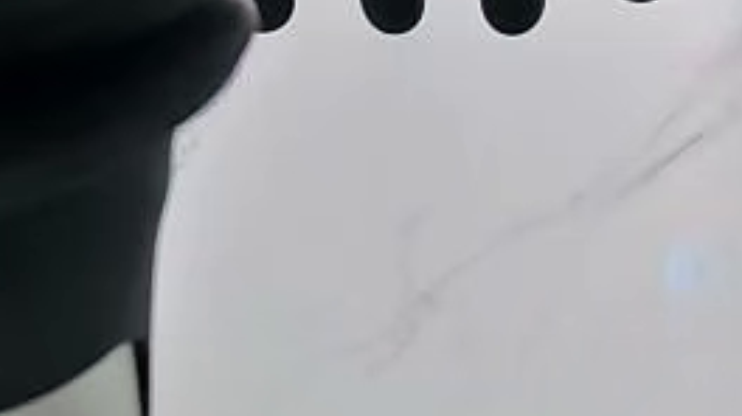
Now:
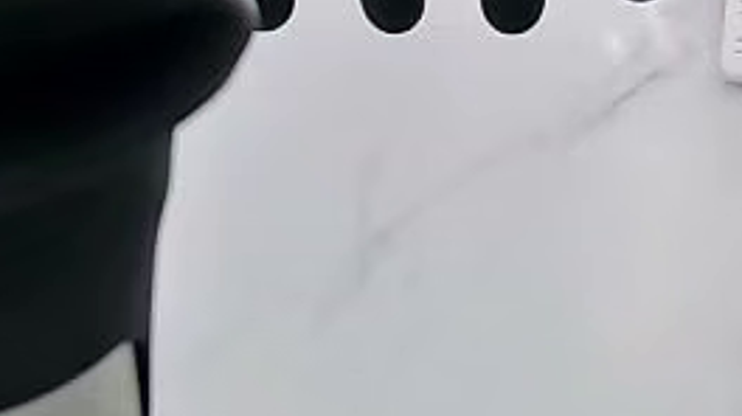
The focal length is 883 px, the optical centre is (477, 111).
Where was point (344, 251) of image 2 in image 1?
[389, 311]
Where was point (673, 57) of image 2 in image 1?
[717, 120]
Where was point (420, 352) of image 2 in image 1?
[470, 415]
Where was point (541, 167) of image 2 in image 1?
[582, 231]
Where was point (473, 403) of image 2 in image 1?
out of view
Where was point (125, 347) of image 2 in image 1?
on the gripper
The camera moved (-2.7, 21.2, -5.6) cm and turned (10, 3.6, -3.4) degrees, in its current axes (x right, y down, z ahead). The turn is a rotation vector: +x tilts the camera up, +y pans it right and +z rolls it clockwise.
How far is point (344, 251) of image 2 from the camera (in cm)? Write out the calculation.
Match in image 1: (389, 311)
Lens distortion: small
With the camera's turn undone = (389, 311) rotated by (-10, -3.6, 3.4) degrees = (308, 476)
Disparity in y = 476 - 251 = 225 px
Pixels from centre = 476 - 111 = 365 px
Depth = (focal length * move down - pixels from centre * move ahead) / disparity = (883 * 21.2 - 365 * (-5.6)) / 225 = (18719.6 - (-2044)) / 225 = 20763.6 / 225 = 92.3 cm
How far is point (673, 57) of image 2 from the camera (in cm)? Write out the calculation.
Match in image 1: (717, 120)
Lens distortion: small
With the camera's turn undone = (717, 120) rotated by (-10, -3.6, 3.4) degrees = (657, 287)
Disparity in y = 287 - 57 = 230 px
Pixels from centre = 287 - 111 = 176 px
Depth = (focal length * move down - pixels from centre * move ahead) / disparity = (883 * 21.2 - 176 * (-5.6)) / 230 = (18719.6 - (-985.6)) / 230 = 19705.2 / 230 = 85.7 cm
